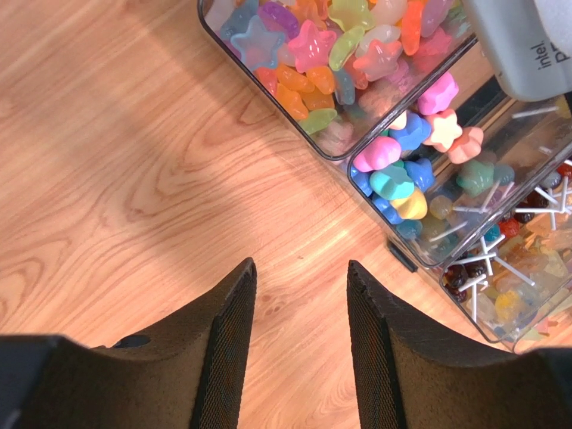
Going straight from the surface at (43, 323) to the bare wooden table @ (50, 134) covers 105mm.
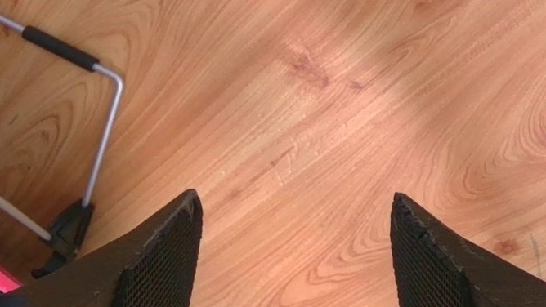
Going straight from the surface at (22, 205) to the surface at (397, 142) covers 293mm.
